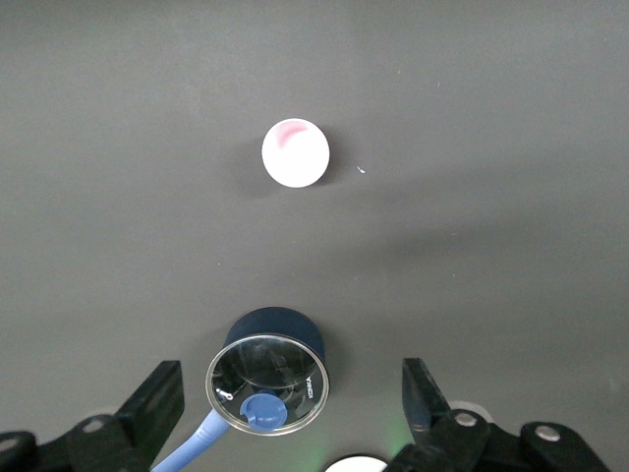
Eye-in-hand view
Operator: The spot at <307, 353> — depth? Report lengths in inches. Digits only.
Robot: 20.8
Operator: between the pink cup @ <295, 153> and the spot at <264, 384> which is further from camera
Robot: spot at <264, 384>
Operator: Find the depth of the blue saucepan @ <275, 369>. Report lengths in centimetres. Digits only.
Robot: 55.5
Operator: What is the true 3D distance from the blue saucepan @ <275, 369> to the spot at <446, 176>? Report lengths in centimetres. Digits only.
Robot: 36.5
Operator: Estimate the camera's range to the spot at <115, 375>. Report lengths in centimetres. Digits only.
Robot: 62.2
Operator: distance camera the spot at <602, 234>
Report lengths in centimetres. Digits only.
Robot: 54.9
